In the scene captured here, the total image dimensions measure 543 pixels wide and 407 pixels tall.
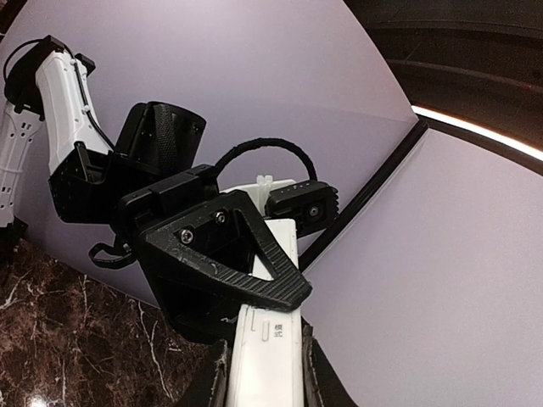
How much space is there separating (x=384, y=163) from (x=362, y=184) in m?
0.100

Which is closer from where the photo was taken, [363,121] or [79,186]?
[79,186]

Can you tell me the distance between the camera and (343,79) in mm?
682

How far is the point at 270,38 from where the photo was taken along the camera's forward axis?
57.8 cm

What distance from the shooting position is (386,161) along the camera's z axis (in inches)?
33.42

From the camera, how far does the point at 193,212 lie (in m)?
0.145

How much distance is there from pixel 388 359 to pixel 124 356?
22.95 inches

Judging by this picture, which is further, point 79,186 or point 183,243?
point 79,186

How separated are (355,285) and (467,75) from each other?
2.417 meters

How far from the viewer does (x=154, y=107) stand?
0.216m

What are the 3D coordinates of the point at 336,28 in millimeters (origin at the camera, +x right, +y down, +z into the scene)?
(179, -432, 611)

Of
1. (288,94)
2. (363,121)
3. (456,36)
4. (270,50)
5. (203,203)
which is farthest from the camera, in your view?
(456,36)

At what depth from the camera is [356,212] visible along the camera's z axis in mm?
863

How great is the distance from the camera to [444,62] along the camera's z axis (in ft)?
6.970

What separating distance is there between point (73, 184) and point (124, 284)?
59.2cm

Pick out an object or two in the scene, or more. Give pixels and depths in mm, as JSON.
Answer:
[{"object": "remote control", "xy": [269, 335], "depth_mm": 96}]

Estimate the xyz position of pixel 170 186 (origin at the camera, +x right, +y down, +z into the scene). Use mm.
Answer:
(-50, -10, 149)

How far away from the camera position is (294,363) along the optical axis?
0.085 meters
